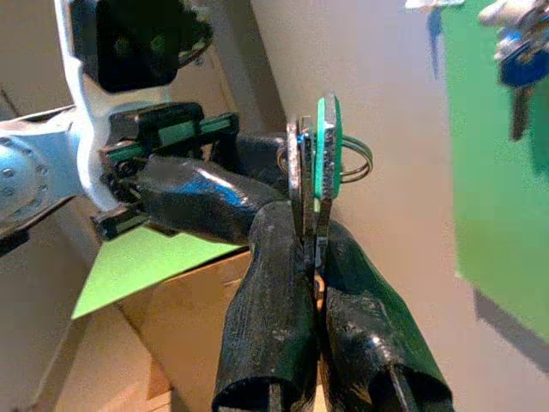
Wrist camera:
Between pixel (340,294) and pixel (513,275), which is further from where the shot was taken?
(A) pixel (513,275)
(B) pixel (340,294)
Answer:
A
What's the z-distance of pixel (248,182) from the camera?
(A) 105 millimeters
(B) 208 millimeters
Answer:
A
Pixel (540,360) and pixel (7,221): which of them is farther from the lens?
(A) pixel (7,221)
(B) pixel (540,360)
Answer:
B
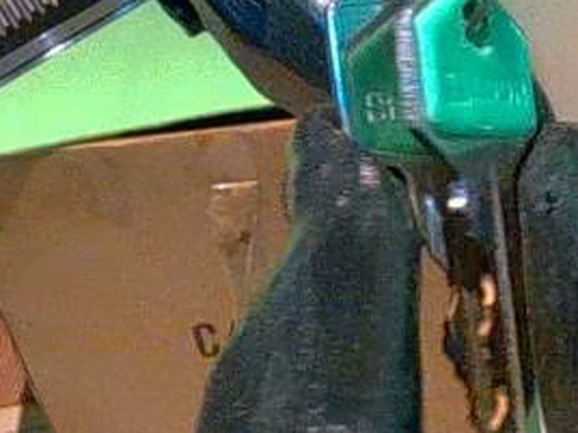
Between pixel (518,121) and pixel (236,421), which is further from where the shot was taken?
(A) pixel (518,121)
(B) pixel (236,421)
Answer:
A
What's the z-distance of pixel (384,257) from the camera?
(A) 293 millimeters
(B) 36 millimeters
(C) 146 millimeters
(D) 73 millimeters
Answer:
D
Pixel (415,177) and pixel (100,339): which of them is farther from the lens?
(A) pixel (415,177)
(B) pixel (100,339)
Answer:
B
